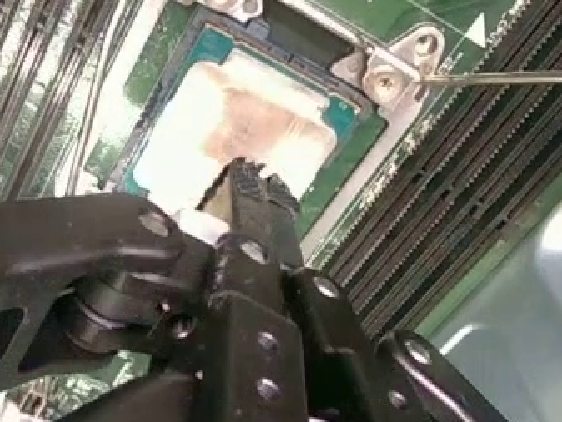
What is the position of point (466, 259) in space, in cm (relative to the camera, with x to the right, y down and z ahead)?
(5.4, 1.5, 20.4)

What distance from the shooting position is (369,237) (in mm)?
196

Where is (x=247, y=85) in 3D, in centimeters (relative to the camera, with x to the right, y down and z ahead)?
(-0.8, -3.0, 16.4)

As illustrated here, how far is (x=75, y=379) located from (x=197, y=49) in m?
0.124

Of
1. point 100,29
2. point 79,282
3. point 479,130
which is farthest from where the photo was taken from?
point 479,130

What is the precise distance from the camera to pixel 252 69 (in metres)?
0.162

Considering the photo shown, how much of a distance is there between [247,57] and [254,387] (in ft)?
0.330

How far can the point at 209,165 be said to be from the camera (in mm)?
174

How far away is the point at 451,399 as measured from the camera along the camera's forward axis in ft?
0.367

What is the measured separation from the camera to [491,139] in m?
0.184

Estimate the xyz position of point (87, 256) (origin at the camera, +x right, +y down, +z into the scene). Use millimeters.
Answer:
(-28, 7, 94)

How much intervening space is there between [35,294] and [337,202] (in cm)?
11.4

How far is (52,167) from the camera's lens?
17.6cm

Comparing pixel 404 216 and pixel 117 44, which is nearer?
pixel 117 44

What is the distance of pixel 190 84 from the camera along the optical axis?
163mm

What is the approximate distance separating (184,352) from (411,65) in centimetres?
10.3

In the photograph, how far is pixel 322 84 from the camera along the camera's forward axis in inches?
6.67

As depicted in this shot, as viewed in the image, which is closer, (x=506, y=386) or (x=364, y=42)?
(x=364, y=42)

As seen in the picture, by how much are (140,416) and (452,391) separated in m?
0.061

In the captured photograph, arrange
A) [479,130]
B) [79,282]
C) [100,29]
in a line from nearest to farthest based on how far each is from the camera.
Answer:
[79,282] → [100,29] → [479,130]

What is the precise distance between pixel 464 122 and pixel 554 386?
7.1 centimetres

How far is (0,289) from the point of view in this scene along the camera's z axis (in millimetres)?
79

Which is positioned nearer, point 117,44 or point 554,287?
point 117,44
